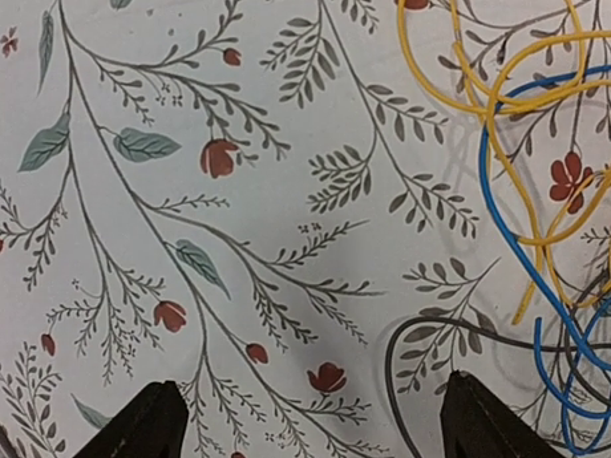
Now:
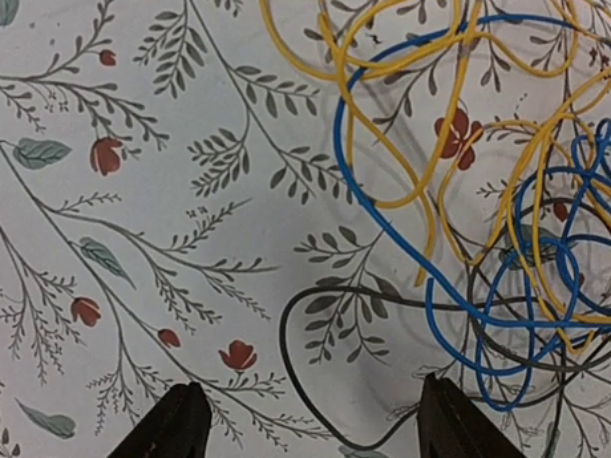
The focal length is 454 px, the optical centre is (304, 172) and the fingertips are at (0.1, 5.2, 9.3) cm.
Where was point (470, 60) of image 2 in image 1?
[589, 106]
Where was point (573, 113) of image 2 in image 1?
out of view
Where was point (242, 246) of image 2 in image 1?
[351, 267]
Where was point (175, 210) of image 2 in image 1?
[287, 223]
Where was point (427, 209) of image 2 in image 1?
[536, 248]
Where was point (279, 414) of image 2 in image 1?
[356, 441]
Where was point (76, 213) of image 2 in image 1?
[177, 213]
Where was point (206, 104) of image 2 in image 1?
[333, 118]
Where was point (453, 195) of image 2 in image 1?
[560, 238]
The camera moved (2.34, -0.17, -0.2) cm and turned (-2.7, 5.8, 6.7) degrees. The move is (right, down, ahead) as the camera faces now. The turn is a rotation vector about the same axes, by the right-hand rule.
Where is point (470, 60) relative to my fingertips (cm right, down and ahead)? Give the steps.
Same point in image 1: (589, 106)
Lens distortion: too large to triangulate
Depth by eye ≈ 14.1 cm
Right of the camera ≈ 5.5 cm
Down from the camera ≈ -3.7 cm
Offset = (right, down, depth) - fingertips = (5.5, -3.7, 14.1) - (0.1, 5.2, 9.3) = (5.4, -8.9, 4.8) cm
Would the fingertips close on that exact spot? no
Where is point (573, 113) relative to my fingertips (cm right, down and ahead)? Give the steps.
Same point in image 1: out of view, so can't triangulate
Depth by eye ≈ 14.3 cm
Right of the camera ≈ 9.7 cm
Down from the camera ≈ -2.1 cm
Offset = (right, down, depth) - fingertips = (9.7, -2.1, 14.3) - (0.1, 5.2, 9.3) = (9.6, -7.3, 5.0) cm
Would the fingertips close on that exact spot? no
